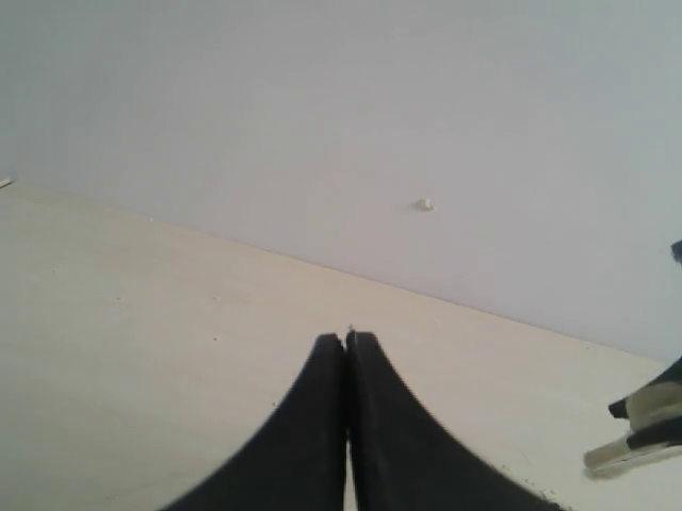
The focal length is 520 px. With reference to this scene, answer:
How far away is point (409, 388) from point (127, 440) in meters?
0.266

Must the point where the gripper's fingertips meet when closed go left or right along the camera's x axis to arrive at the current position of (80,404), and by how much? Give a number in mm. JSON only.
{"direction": "left", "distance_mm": 188}

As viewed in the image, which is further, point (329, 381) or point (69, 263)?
point (69, 263)

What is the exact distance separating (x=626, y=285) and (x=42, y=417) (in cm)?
70.0

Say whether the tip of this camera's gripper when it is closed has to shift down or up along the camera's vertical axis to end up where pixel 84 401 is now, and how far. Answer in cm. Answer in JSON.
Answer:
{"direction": "down", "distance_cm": 9.1}

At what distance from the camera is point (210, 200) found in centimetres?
67.3

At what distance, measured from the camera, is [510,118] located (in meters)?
0.625

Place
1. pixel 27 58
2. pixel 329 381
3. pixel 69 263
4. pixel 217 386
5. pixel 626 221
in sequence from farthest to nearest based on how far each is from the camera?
pixel 626 221 → pixel 27 58 → pixel 69 263 → pixel 217 386 → pixel 329 381

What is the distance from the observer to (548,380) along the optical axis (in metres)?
0.616

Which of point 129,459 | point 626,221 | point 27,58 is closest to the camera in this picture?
point 129,459

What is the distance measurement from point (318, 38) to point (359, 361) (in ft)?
1.784

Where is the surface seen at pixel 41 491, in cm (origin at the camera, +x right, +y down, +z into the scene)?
(-17.6, 15.3, 31.2)

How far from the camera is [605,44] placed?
0.589 metres

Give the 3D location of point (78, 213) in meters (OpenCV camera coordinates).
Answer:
(-0.319, -0.023, 0.647)

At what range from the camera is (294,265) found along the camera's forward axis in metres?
0.690

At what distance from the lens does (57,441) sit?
0.347 meters

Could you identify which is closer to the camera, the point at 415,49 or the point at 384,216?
the point at 415,49

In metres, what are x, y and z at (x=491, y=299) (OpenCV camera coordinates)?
(0.213, 0.095, 0.735)

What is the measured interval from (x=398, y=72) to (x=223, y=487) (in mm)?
584

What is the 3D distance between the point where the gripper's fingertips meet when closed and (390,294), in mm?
588

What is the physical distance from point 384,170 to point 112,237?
0.333m

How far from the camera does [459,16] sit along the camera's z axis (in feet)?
1.889

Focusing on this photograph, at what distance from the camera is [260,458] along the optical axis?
0.071 m

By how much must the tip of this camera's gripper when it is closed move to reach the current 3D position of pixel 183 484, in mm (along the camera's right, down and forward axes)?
(-103, 133, 226)

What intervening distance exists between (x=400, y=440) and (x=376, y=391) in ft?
0.049

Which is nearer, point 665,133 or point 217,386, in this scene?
point 217,386

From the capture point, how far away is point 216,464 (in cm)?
36.7
